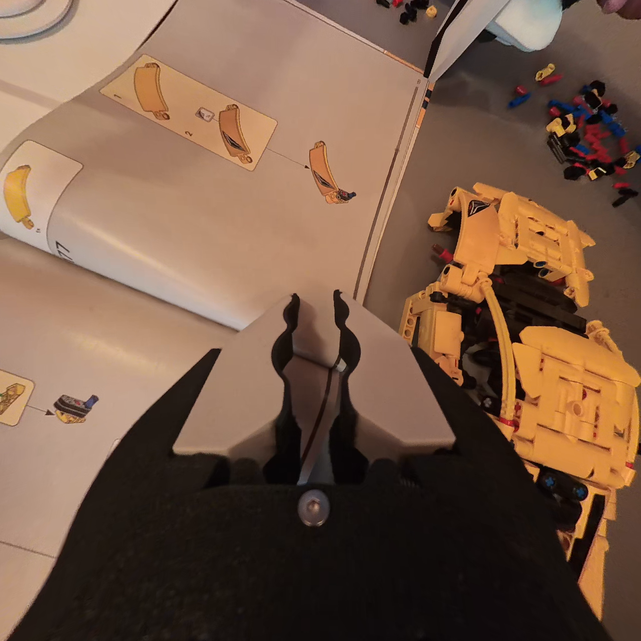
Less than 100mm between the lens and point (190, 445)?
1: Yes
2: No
1: Yes
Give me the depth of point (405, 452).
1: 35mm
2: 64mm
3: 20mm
2: 64mm
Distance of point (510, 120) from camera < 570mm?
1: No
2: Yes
2: Yes
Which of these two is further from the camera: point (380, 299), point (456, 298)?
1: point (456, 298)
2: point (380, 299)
2: point (380, 299)
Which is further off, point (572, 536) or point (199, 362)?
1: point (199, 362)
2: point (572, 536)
2: point (572, 536)
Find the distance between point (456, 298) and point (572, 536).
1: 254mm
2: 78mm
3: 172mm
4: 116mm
4: 116mm
